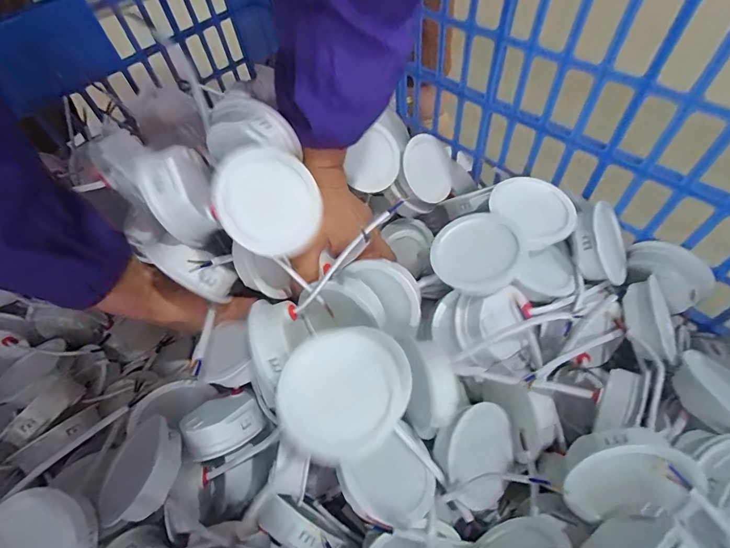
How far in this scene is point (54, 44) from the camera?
406 millimetres

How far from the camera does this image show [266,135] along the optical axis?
0.266m

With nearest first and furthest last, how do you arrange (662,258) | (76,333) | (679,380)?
(679,380) < (662,258) < (76,333)

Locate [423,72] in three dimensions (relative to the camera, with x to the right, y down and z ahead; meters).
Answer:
(0.060, -0.208, 0.397)

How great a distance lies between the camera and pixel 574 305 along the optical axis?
31.2cm

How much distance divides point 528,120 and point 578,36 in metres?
0.078

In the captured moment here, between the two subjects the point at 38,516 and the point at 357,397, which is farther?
the point at 38,516

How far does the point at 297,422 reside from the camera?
21.4 centimetres

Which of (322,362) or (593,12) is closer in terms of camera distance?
(322,362)

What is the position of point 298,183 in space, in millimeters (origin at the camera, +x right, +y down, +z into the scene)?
(-47, -63, 269)

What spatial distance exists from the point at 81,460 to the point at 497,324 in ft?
1.134

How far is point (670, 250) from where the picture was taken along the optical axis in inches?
12.67

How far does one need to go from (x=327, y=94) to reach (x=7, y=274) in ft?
0.808

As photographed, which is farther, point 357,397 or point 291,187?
point 291,187

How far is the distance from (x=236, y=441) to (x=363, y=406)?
0.130 metres

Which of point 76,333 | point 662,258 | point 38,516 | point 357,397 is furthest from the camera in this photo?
point 76,333

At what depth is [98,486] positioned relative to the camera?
0.917 feet

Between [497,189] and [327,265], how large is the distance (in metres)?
0.165

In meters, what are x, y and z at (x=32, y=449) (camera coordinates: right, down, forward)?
(-0.267, 0.141, 0.308)

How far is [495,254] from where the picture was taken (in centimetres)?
29.3

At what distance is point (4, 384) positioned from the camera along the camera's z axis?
36.5cm

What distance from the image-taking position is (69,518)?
24.0cm

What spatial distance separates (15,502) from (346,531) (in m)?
0.229
